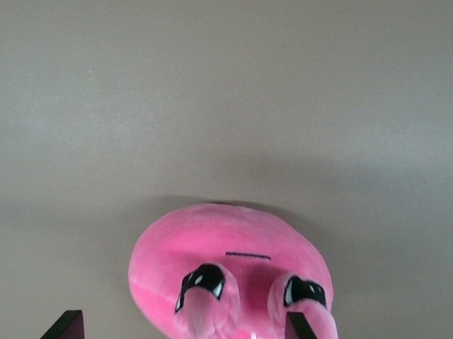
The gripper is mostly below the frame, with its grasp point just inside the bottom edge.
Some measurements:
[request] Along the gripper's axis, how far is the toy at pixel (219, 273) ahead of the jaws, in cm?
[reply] 6.0 centimetres
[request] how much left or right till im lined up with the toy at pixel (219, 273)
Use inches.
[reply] Right by 0.7 inches
